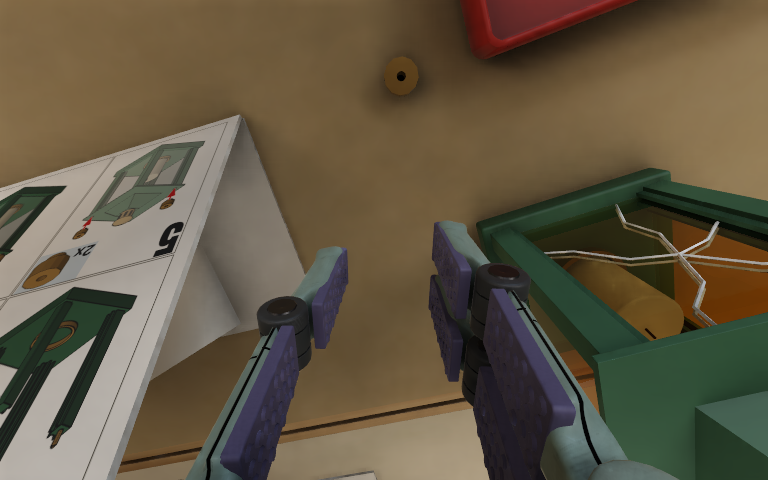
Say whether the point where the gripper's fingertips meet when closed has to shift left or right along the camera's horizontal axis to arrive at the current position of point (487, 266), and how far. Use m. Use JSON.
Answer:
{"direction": "right", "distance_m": 0.029}

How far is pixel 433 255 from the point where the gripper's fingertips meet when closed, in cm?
2.6

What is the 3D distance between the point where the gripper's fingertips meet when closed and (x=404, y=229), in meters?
0.158

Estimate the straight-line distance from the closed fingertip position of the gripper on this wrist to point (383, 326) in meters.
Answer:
0.204

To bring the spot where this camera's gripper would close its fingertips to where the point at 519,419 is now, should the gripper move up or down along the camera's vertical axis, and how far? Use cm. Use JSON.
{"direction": "down", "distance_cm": 1.7}

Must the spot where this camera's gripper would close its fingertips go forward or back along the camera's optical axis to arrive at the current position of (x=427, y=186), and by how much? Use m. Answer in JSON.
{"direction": "forward", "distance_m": 0.141}

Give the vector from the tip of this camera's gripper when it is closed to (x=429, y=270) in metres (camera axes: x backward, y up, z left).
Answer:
(-0.168, -0.011, -0.041)

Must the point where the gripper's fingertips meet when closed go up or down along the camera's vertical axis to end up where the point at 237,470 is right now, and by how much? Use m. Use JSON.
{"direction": "down", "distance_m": 0.022}

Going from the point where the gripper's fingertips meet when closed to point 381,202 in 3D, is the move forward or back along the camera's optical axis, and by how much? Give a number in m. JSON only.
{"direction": "forward", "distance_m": 0.146}

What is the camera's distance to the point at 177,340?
0.237 meters

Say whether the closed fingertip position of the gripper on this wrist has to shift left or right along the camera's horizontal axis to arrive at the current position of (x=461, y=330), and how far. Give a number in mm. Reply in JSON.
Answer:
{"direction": "right", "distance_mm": 25}

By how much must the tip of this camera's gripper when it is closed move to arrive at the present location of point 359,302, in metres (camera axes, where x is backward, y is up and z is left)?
(-0.182, -0.044, 0.027)

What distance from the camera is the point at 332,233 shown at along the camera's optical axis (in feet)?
0.939

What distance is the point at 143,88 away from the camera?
0.246 metres

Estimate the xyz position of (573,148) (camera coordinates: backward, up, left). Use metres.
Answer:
(-0.257, 0.075, -0.156)

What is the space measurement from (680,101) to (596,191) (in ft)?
0.302

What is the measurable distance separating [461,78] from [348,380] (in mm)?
315

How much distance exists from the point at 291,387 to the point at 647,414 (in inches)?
5.39

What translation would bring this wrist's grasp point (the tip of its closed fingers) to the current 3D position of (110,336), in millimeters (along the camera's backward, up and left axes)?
(-5, -23, 120)

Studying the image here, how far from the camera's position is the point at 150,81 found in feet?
0.803
